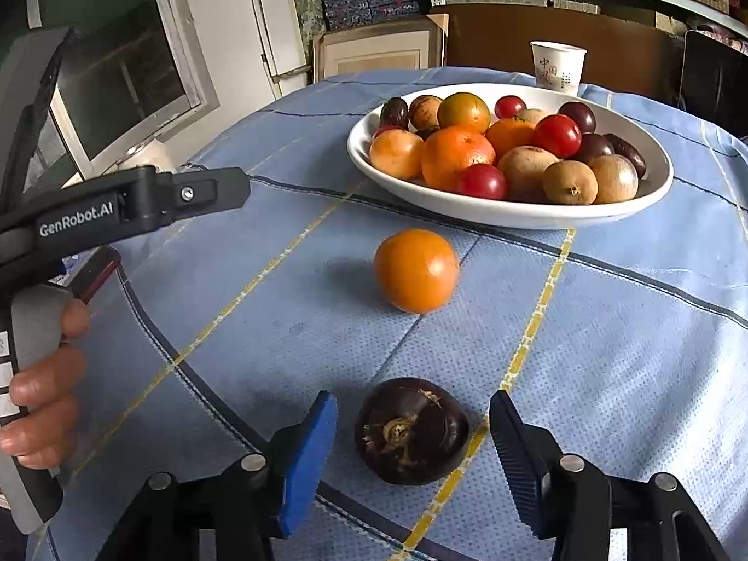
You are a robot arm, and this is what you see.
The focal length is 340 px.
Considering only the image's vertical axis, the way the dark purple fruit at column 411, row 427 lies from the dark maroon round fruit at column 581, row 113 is down.
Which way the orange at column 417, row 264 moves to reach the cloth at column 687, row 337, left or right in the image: right.
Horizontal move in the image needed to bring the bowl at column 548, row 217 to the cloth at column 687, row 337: right.
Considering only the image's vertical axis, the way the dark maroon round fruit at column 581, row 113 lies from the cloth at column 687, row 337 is up.
